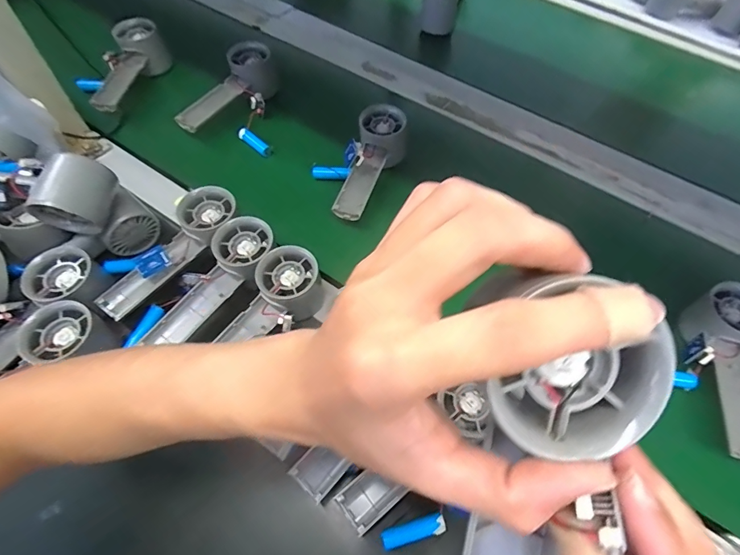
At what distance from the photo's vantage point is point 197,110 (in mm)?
551

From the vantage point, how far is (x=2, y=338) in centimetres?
39.9

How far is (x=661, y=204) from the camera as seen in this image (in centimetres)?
48.9

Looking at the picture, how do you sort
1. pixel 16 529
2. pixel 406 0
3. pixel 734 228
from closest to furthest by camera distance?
pixel 16 529, pixel 734 228, pixel 406 0

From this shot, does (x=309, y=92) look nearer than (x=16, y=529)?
No

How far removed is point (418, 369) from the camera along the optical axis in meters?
0.114

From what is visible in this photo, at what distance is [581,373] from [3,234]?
1.607ft

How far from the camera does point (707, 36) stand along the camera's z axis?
0.659 meters

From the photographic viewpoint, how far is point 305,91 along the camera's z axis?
627 millimetres

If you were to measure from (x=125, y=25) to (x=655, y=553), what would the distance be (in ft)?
2.493

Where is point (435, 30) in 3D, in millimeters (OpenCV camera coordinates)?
(112, -413, 686)

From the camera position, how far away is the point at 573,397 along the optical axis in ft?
0.433

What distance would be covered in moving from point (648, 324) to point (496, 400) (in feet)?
0.158

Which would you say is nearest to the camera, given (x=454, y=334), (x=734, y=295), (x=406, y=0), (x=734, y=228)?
(x=454, y=334)

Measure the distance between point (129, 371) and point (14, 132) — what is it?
0.362m

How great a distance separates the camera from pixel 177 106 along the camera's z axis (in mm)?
556

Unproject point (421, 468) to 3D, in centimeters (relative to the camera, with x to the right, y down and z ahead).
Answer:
(1.8, 6.6, 14.1)

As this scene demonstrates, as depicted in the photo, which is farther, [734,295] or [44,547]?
[734,295]

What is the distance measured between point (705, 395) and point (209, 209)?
1.698 feet

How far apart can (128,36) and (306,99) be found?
0.798ft

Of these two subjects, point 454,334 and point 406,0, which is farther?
point 406,0

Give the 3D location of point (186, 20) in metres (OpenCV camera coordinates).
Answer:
(-0.291, -0.413, 0.691)

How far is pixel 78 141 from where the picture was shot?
53.0 centimetres
